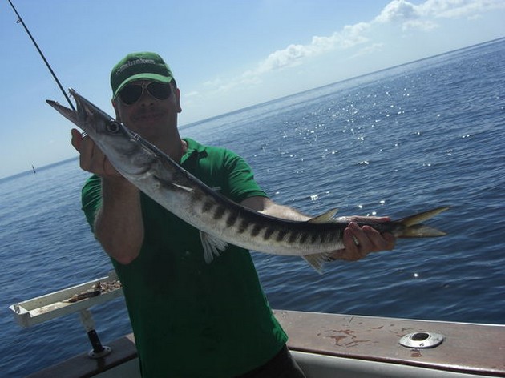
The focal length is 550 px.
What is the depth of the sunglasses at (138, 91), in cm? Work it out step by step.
Opposite edges: (117, 95), (171, 87)
Physical size ≈ 14.9 cm
Size in pixels = √((171 - 117)² + (95 - 87)²) = 55 px
Depth = focal length × physical size / size in pixels = 550 × 14.9 / 55 = 149.0 cm
